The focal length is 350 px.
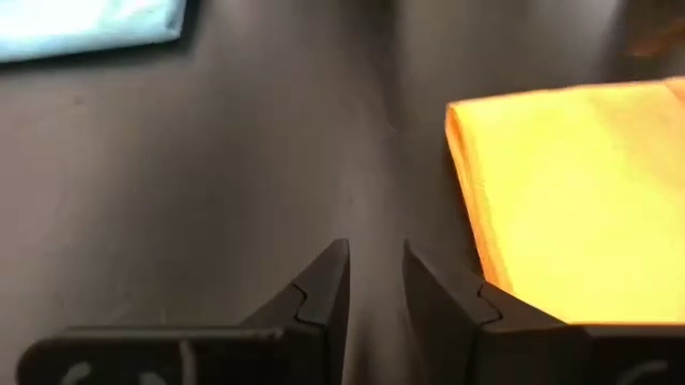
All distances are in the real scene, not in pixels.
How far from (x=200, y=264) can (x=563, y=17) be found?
266 mm

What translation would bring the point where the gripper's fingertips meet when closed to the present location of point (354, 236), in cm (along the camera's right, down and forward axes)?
(-0.6, -0.1, 4.4)

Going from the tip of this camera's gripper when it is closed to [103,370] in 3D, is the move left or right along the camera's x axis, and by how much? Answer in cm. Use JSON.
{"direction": "left", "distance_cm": 3.6}

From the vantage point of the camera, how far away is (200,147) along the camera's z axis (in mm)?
199

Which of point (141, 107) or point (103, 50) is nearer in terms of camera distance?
point (141, 107)

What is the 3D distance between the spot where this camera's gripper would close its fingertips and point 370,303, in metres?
0.036

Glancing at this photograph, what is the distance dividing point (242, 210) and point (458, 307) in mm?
128

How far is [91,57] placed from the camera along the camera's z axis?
272 mm

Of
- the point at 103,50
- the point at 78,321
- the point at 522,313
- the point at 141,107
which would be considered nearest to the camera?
the point at 522,313

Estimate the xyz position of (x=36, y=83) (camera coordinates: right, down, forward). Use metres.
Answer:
(-0.234, -0.085, 0.260)

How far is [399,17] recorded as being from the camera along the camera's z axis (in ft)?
0.818

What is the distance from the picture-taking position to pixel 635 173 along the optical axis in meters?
0.140

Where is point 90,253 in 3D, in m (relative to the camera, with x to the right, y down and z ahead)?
(-0.124, 0.028, 0.166)

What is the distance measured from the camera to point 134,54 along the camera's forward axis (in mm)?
268

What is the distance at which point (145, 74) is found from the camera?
0.818ft

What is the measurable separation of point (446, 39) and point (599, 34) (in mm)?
92

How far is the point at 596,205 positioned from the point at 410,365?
0.094 meters

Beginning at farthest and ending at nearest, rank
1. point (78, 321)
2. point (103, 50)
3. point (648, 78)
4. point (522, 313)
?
point (103, 50)
point (648, 78)
point (78, 321)
point (522, 313)

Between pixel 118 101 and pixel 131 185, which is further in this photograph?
pixel 118 101

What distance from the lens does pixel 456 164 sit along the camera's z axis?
161mm

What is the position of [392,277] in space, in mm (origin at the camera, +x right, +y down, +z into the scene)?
(19, 33, 141)

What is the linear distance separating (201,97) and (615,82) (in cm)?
24.4

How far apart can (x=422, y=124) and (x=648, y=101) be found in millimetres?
104

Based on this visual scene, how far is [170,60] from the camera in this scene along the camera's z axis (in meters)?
0.255

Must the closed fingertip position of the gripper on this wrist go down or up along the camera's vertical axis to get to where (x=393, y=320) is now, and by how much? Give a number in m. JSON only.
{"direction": "down", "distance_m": 0.028}

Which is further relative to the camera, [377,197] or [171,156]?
[171,156]

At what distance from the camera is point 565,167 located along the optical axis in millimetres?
144
